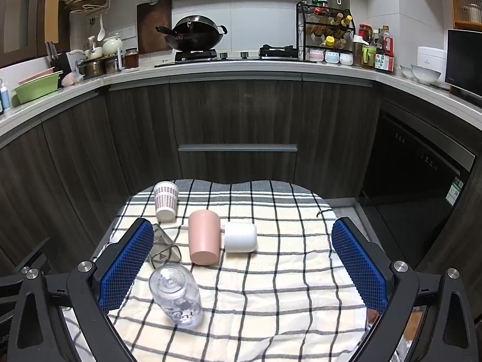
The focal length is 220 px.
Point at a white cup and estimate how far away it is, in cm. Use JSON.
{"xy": [240, 237], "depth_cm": 41.8}
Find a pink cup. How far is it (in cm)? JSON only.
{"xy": [204, 242], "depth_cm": 40.3}
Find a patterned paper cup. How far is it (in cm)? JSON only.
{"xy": [165, 200], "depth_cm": 52.3}
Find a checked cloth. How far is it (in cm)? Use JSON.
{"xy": [274, 297], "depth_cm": 34.3}
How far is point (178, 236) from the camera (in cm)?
48.5
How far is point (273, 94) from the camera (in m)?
0.92
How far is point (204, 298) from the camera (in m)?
0.34
